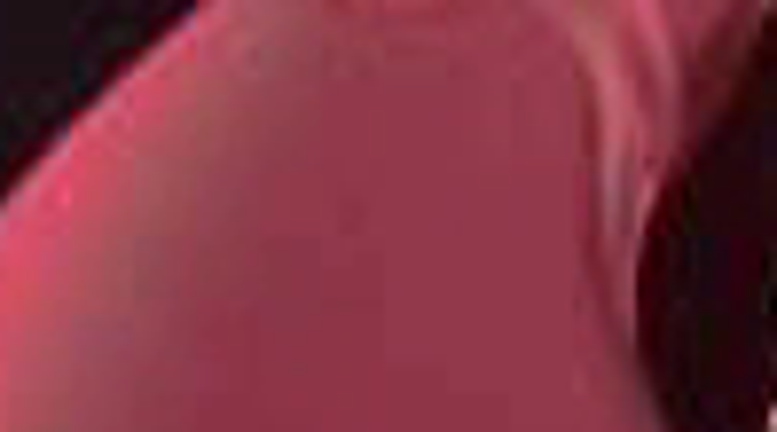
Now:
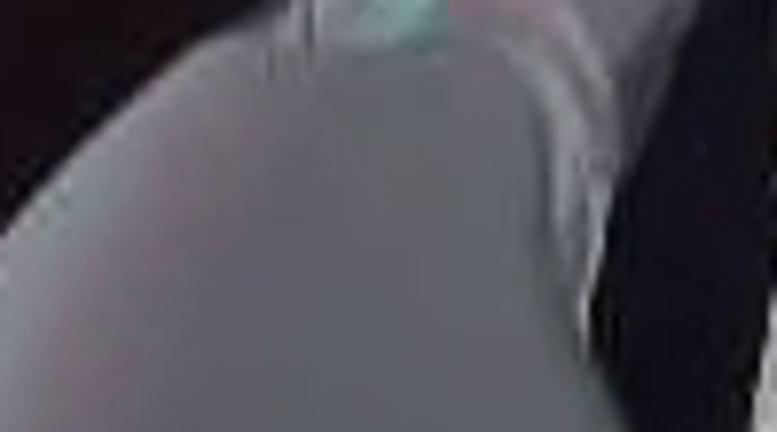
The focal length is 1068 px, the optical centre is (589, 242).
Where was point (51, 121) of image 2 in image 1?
out of view
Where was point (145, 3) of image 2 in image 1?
out of view
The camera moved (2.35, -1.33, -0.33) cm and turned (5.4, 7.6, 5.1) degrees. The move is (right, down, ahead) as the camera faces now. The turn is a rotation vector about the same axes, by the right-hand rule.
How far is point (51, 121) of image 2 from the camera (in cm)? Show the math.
Match in image 1: out of view, so can't triangulate
Depth by eye ≈ 76.2 cm
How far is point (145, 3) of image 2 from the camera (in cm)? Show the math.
Match in image 1: out of view, so can't triangulate
Depth by eye ≈ 78.2 cm
